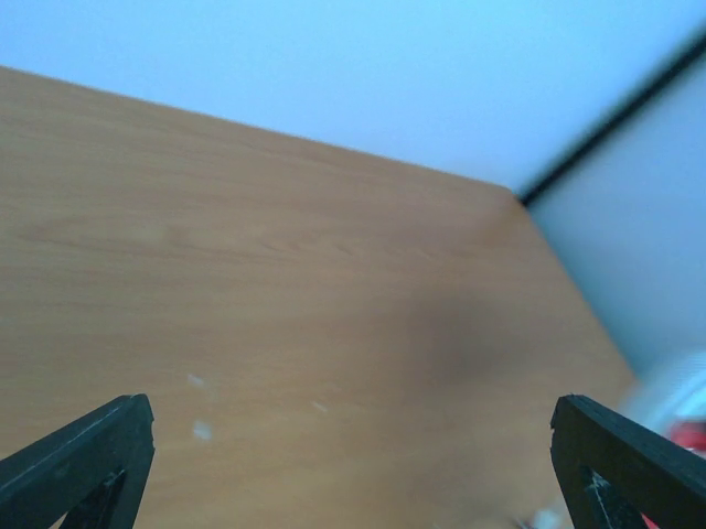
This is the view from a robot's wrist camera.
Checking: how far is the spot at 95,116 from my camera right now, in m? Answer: About 0.436 metres
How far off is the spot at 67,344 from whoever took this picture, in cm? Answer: About 29.8 centimetres
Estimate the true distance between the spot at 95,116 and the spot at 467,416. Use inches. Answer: About 19.4 inches
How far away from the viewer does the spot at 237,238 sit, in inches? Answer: About 17.1 inches
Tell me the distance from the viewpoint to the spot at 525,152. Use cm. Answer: About 79.8 centimetres
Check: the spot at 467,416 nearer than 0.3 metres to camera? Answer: No
